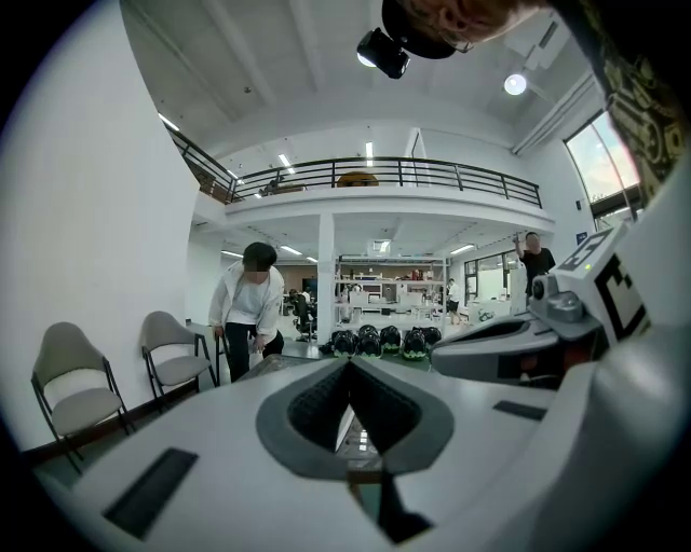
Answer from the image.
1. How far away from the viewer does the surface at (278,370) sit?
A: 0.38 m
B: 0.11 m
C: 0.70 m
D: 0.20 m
C
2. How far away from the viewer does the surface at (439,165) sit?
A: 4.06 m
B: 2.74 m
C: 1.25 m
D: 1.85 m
B
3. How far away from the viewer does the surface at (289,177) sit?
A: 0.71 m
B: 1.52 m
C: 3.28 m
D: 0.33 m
C
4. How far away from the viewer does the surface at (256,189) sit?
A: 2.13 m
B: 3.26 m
B
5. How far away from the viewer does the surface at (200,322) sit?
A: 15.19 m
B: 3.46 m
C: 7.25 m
B
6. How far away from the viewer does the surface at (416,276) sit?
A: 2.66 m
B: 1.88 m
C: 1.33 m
A
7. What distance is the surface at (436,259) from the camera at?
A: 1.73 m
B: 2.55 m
B
